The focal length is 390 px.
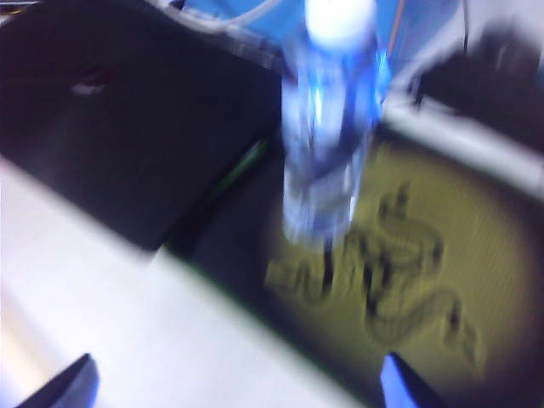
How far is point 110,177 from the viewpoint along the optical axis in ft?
1.076

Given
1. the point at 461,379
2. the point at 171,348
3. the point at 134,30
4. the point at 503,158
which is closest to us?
the point at 461,379

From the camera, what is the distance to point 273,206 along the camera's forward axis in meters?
0.333

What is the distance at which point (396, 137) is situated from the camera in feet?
1.250

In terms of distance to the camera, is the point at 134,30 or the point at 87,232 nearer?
the point at 87,232

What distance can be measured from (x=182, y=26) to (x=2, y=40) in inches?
8.22

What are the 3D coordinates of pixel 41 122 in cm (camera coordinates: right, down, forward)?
(-22.2, -7.5, 36.6)

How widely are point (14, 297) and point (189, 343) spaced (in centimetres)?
15.8

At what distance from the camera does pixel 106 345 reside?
0.301m

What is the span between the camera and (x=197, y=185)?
32.4 centimetres

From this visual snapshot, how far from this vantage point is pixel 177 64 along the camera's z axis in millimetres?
411

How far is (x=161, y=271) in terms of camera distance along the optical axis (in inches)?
13.46

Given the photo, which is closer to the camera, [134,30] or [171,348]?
[171,348]

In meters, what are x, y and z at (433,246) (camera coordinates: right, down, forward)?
(0.126, 0.035, 0.310)

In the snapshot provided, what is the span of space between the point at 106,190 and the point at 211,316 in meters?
0.135

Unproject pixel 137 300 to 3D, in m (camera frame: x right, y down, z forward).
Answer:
(-0.117, 0.082, 0.325)

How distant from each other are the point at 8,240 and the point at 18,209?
0.039 metres

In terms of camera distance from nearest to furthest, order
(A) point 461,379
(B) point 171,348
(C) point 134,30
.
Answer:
(A) point 461,379 < (B) point 171,348 < (C) point 134,30

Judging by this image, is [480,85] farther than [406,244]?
Yes

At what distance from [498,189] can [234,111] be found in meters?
0.249

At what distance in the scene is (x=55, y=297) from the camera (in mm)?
326

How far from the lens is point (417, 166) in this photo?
360mm

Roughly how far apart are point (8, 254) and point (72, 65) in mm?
205
